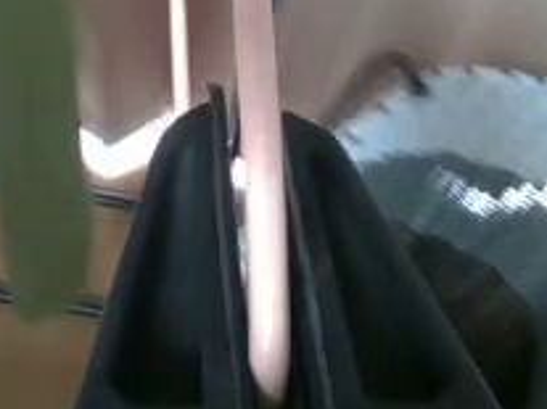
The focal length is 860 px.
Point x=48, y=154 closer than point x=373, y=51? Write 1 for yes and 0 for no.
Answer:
1
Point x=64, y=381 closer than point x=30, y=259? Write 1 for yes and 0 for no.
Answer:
0
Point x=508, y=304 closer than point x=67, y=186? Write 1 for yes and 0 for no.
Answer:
0
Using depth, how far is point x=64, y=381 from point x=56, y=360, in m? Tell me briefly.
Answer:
Looks like 0.029m.
